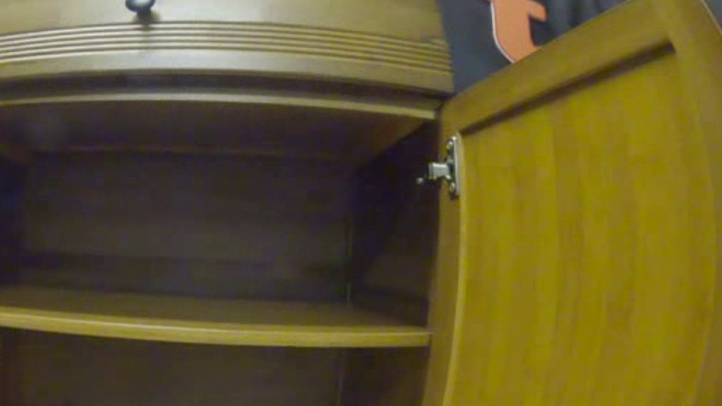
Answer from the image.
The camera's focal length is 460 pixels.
I'd like to know which is nearer the camera: point (497, 379) or point (429, 309). point (497, 379)
What is the distance between the camera and point (409, 83) (centimetres)? Leave out the unit. 38.1
What's the straight distance from point (392, 389) over to point (539, 303) (centimetres)? Leave out the unit. 25.0
Depth of point (182, 370) from the viewer (centimetres)? Leave out the unit. 62.5
